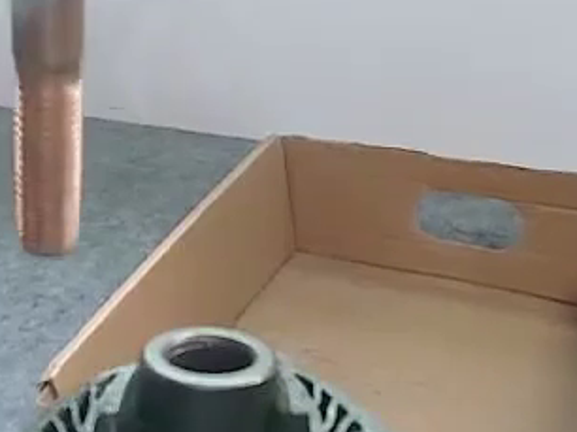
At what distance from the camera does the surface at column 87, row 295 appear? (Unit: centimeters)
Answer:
~43.0 cm
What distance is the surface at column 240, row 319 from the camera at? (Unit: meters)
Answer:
~0.374 m
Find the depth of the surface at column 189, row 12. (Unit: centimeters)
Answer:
~51.2 cm
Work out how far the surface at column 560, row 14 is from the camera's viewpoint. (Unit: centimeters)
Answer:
~42.7 cm
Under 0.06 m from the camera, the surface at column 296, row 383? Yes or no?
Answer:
no
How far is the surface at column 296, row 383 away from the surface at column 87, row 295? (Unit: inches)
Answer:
~12.9 in
